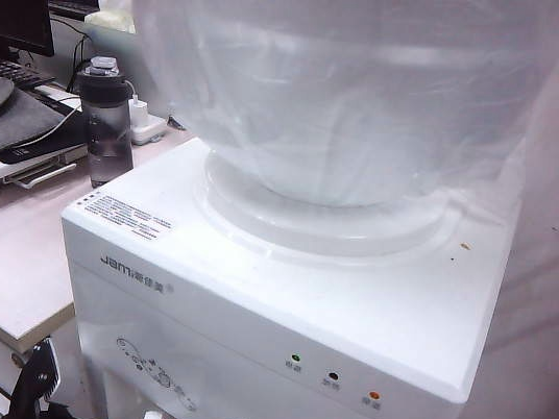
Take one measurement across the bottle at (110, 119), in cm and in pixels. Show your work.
True size ≈ 6.6 cm
Endpoints: (85, 123), (129, 117)
Size in the image = sqrt((129 - 85)^2 + (123 - 117)^2) = 44 px
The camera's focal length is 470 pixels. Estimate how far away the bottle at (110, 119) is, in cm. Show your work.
Depth = focal length * true size / size in the image = 470 * 6.6 / 44 = 70.5 cm
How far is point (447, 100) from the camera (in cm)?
23.5
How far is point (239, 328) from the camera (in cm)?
29.6
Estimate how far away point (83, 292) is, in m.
0.380
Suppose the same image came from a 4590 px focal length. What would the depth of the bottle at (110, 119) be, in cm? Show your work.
Depth = focal length * true size / size in the image = 4590 * 6.6 / 44 = 688.5 cm
